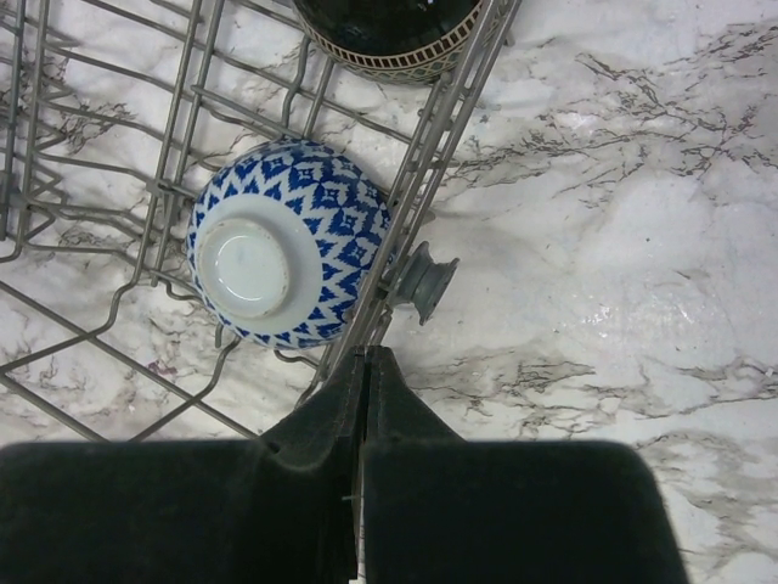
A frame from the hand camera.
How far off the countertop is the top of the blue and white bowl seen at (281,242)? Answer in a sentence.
The top of the blue and white bowl seen at (281,242) is 7.1 cm above the countertop.
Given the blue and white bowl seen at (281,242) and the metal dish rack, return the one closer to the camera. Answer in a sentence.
Between the blue and white bowl seen at (281,242) and the metal dish rack, the one more in the foreground is the blue and white bowl.
